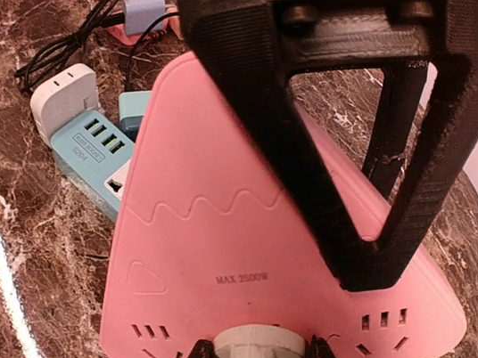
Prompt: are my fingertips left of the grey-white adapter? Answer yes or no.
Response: no

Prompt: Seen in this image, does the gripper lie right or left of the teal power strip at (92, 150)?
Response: right

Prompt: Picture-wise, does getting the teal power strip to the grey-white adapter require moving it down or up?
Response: up

